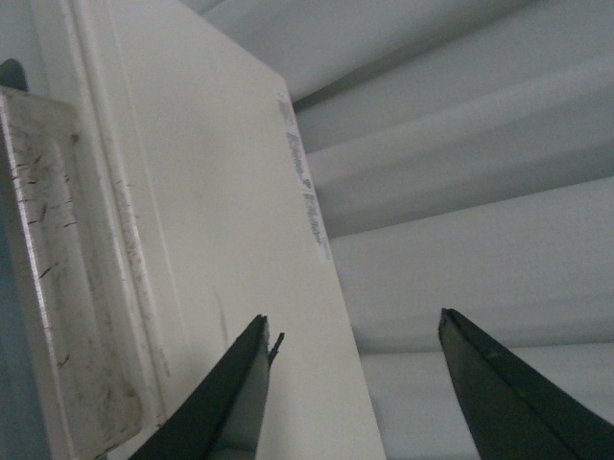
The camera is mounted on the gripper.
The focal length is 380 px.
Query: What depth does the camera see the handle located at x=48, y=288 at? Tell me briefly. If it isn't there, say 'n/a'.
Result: 0.127 m.
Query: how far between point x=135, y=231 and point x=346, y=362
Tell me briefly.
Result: Straight line: 0.207 m.
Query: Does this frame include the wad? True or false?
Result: false
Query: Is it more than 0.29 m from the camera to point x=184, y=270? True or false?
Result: false
